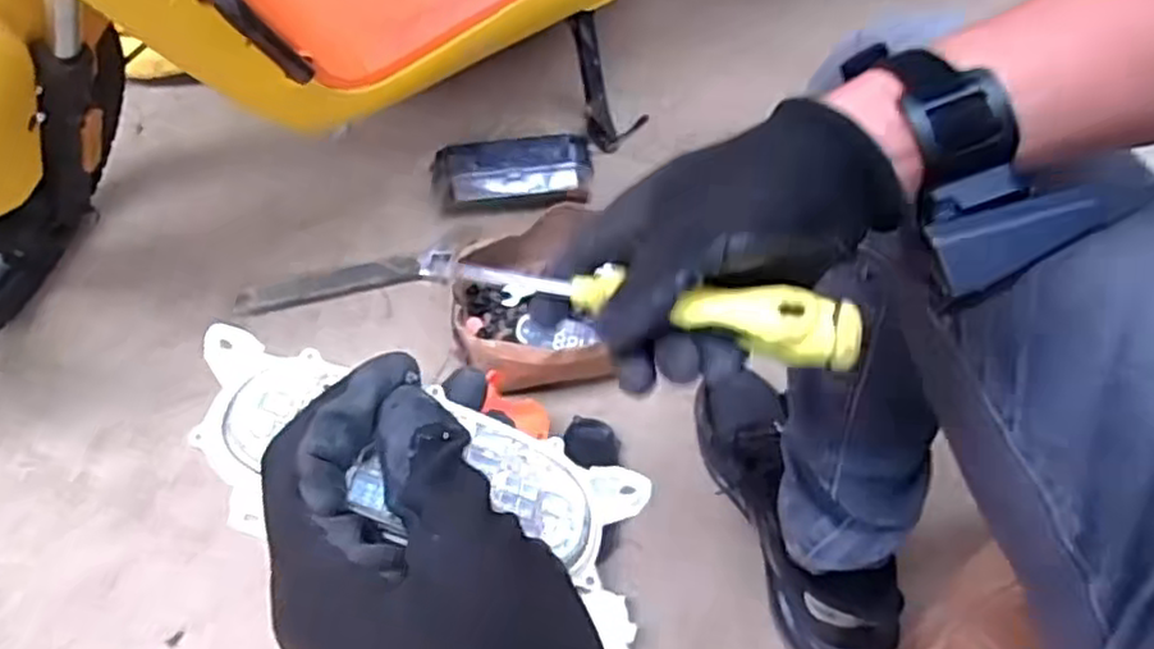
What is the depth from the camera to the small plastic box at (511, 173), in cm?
92.2
